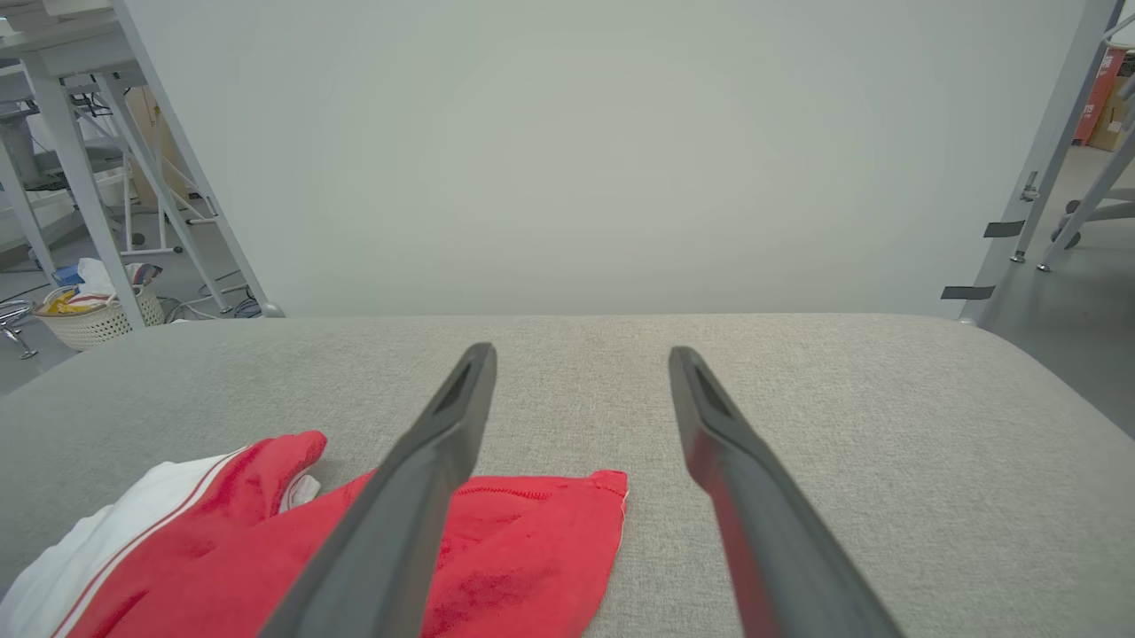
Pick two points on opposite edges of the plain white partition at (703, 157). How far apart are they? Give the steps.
Physical size ≈ 117.1 cm
Opposite edges: (198, 157), (1026, 157)
Size in pixels = 1026 − 198 = 828 px
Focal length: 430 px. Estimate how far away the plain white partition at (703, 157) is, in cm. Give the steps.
Depth = focal length × physical size ÷ size in pixels = 430 × 117.1 ÷ 828 = 60.8 cm
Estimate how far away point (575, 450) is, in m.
0.298
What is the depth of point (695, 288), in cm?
65.7
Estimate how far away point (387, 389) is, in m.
0.371
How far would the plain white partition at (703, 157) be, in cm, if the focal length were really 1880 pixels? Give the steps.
Depth = focal length × physical size ÷ size in pixels = 1880 × 117.1 ÷ 828 = 265.9 cm
